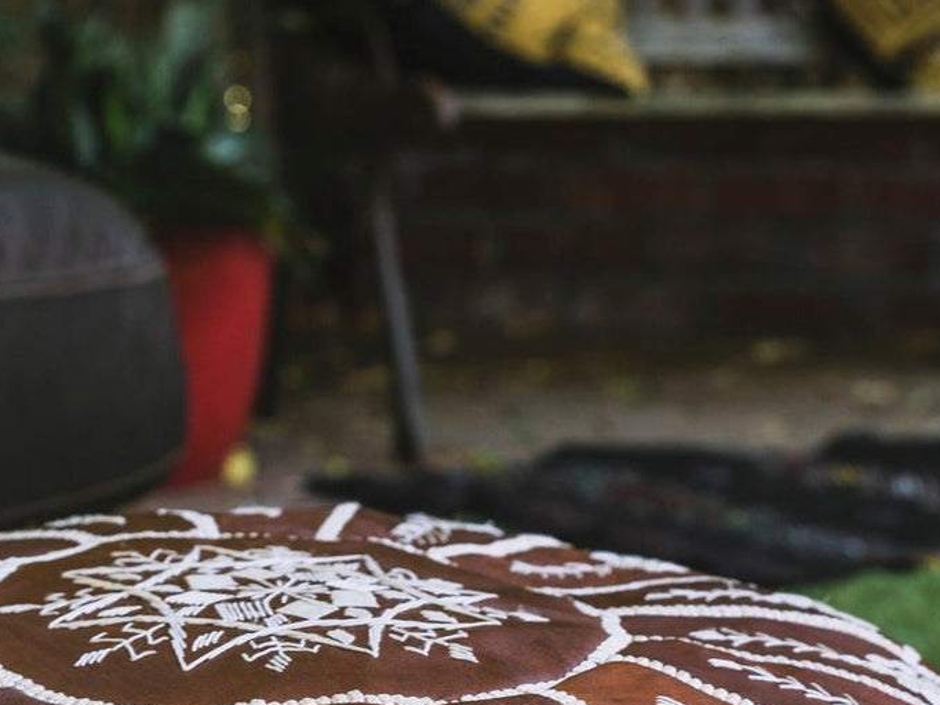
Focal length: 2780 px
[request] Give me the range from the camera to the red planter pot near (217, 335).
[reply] 346.2 centimeters.
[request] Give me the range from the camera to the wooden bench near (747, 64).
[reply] 437.2 centimeters.
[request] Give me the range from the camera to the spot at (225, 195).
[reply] 343.7 centimeters.
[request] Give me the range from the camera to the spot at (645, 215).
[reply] 465.8 centimeters.
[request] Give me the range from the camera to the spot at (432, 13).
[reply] 370.7 centimeters.
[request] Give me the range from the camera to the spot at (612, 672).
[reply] 202.1 centimeters.
